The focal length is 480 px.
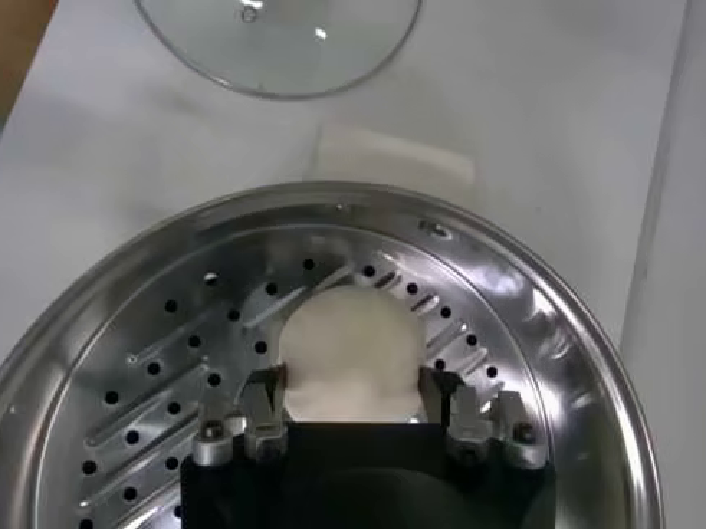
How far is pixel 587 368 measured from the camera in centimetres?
22.0

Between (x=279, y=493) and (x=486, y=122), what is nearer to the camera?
(x=279, y=493)

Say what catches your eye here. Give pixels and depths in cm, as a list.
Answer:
- perforated tray (154, 403): 24.0 cm

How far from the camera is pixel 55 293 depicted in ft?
1.213

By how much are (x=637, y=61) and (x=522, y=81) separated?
143 mm

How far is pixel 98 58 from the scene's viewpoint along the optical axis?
40.2 cm

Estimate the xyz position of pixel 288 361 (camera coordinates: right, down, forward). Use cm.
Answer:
(-3.3, 4.8, 23.7)

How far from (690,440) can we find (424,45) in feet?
1.552

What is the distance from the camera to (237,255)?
0.836ft

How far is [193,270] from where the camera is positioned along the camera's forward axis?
24.8 cm

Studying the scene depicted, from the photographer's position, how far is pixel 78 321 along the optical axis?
0.624 ft

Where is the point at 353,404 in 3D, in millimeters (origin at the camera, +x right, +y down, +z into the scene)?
(0, 68, 231)

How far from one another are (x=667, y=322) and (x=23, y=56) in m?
1.351

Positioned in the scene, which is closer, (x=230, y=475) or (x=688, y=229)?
(x=230, y=475)

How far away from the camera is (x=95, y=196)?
0.387 metres

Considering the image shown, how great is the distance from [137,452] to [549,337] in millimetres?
213

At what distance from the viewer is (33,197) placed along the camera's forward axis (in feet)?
1.231

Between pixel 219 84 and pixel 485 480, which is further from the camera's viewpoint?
pixel 219 84
